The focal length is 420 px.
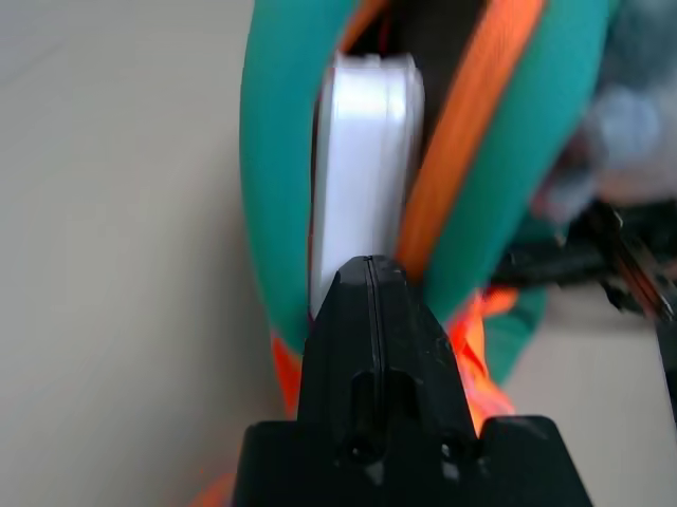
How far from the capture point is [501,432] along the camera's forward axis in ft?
0.209

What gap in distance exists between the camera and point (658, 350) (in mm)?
324

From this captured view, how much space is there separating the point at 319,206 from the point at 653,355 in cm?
33.2

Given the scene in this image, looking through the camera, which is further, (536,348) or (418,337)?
(536,348)

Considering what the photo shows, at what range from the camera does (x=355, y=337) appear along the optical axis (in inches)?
3.30

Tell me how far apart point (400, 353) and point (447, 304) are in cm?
3.8

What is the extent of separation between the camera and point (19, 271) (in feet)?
0.900

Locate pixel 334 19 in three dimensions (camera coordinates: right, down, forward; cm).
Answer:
(-0.1, -5.9, 10.4)

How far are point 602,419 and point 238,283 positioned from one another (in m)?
0.267

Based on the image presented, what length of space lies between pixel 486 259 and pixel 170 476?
0.677 feet

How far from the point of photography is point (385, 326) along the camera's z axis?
0.280ft

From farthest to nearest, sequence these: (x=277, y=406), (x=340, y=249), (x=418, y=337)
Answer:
(x=277, y=406) > (x=340, y=249) > (x=418, y=337)

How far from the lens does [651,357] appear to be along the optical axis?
0.318 m

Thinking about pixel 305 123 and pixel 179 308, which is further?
pixel 179 308

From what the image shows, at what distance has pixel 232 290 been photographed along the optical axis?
29.3 centimetres

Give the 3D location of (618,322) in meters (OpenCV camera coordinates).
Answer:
(0.225, 0.054, 0.334)

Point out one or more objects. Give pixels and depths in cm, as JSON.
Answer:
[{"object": "white pencil case", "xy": [364, 158], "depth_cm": 11.3}]

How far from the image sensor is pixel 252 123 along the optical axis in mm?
111
